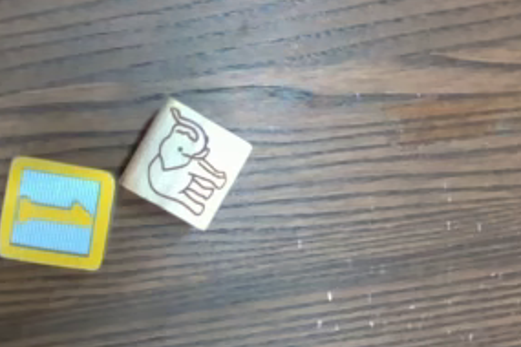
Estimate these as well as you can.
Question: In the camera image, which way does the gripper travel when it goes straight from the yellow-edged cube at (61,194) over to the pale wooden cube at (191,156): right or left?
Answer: right

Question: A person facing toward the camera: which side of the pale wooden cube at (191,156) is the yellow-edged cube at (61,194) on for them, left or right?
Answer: right

